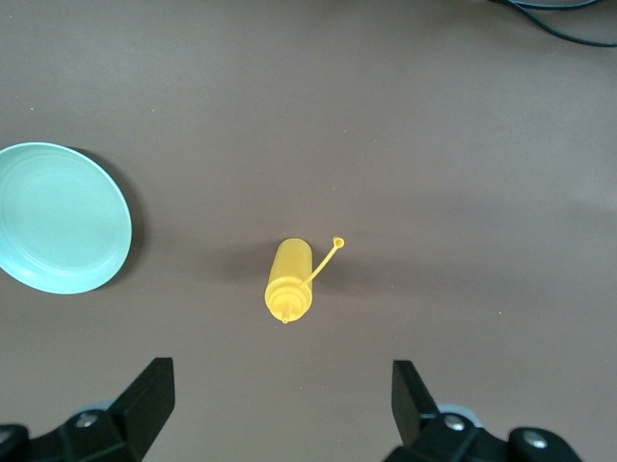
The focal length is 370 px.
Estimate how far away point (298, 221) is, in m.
0.495
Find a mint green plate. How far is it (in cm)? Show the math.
Pixel: (65, 217)
Endpoints: (66, 147), (66, 293)
Size in pixels = 293 - 147 = 146 px
Actual size ≈ 19.5 cm
Distance from the camera = focal length · actual size / size in pixels = 370 · 19.5 / 146 = 49.4 cm
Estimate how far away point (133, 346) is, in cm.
54.9
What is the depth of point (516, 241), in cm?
50.5
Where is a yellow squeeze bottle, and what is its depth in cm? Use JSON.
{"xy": [292, 274], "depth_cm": 37.6}
